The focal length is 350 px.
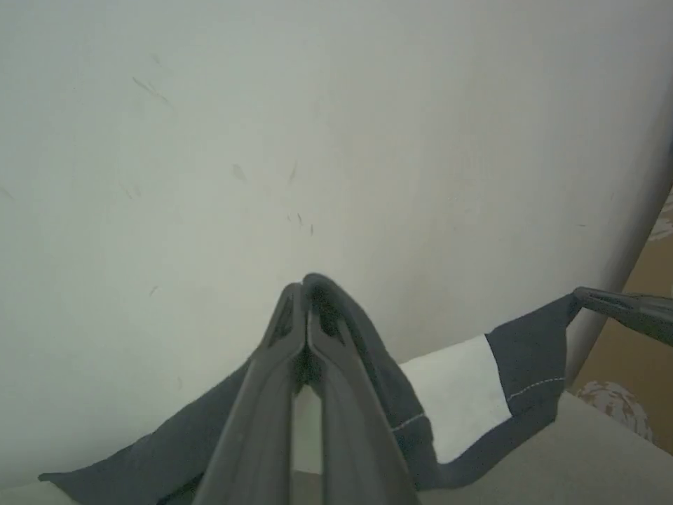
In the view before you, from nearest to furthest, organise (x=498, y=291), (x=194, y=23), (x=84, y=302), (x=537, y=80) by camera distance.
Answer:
(x=194, y=23) → (x=84, y=302) → (x=537, y=80) → (x=498, y=291)

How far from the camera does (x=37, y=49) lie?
9.12 inches

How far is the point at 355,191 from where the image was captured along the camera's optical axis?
1.353ft

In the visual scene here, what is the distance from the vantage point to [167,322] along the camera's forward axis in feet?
1.201

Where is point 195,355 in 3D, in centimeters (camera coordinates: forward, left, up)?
(39.9, 16.7, -12.2)

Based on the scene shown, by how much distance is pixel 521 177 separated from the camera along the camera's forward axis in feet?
1.789

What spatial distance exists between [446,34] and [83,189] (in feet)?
1.350

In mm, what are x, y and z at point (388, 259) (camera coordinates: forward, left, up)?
(482, -71, -9)

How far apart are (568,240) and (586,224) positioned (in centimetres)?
5.4

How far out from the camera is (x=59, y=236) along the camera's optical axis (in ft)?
0.939

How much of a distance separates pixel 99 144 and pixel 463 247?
48.9cm

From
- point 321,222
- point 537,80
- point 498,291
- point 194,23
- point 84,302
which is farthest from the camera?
point 498,291

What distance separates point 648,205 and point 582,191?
326mm

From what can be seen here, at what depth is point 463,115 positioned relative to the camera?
1.460 ft

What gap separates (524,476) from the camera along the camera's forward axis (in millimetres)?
359

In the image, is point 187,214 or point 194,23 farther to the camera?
point 187,214

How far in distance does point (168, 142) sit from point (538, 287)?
713 mm

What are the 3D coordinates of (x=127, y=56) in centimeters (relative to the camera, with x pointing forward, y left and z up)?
(26.0, 17.0, 15.9)

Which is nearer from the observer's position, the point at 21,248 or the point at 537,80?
the point at 21,248

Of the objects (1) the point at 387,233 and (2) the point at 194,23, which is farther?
(1) the point at 387,233

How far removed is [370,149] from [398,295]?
0.227 meters

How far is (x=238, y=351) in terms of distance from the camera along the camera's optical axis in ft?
1.393

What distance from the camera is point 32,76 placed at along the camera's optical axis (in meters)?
0.237
